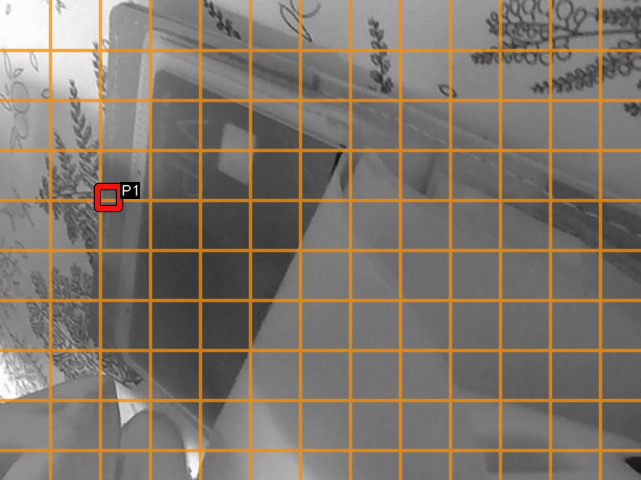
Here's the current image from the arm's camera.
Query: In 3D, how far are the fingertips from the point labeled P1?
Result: ~8.2 centimetres
